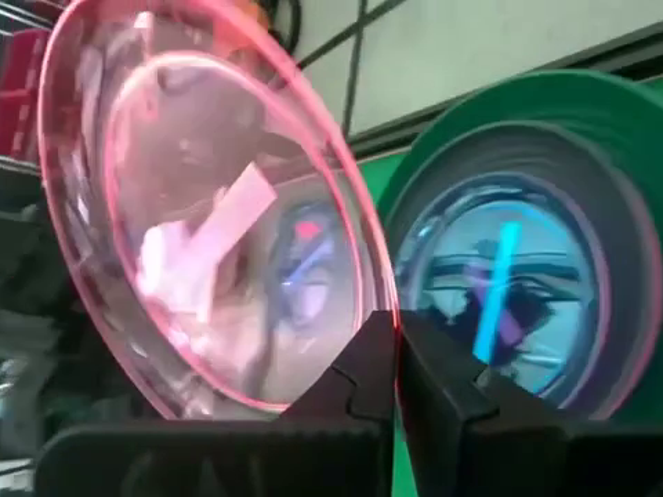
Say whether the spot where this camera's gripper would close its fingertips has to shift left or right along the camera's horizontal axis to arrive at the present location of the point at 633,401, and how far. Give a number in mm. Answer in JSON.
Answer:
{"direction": "right", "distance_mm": 117}

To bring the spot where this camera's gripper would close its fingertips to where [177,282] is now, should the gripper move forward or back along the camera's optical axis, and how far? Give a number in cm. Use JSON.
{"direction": "forward", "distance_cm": 6.0}

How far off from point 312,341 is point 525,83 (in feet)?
0.69

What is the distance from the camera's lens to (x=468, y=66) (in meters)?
1.53

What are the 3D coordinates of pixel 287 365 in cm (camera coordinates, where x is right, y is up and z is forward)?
(-1.4, -3.8, 14.6)

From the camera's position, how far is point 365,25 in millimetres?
2147

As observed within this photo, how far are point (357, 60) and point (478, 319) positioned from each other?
2.12 metres

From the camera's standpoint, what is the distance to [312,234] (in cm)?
13.5

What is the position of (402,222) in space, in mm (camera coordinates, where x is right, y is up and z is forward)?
(52, 19, 326)

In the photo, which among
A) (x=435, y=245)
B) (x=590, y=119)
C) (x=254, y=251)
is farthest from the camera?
(x=435, y=245)

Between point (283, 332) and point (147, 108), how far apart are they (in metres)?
0.09

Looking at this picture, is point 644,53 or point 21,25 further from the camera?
point 21,25

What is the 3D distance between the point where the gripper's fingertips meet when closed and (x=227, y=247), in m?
0.07

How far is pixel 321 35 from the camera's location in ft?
8.18

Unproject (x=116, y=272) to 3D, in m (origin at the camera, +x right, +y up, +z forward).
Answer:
(-0.086, -0.010, 0.181)

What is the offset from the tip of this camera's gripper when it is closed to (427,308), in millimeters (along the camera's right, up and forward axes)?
(52, -22, 197)

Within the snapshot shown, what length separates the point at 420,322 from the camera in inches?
3.79

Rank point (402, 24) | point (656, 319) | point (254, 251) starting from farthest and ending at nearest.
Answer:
point (402, 24), point (656, 319), point (254, 251)

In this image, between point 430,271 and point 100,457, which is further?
point 430,271

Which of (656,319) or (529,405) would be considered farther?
(656,319)

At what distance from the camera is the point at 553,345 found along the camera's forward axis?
22.2 centimetres

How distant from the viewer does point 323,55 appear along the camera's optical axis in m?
2.44

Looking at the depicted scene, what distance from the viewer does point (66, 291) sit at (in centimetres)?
33.6

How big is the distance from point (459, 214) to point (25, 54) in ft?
10.72

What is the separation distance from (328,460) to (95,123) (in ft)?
0.54

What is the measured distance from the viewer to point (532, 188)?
0.799ft

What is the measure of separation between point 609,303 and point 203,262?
0.581ft
